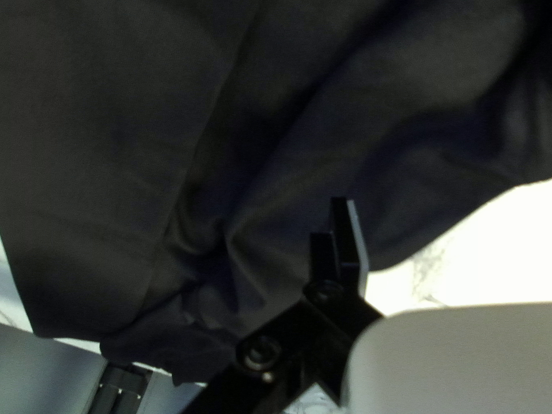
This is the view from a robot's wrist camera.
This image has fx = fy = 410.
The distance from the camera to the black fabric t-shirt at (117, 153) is 0.208 m.
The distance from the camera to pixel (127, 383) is 0.492 m.
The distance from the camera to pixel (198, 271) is 0.266 m.
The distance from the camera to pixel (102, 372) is 0.491 m.
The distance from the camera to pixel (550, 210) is 0.194 m.
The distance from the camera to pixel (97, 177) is 0.225 m.
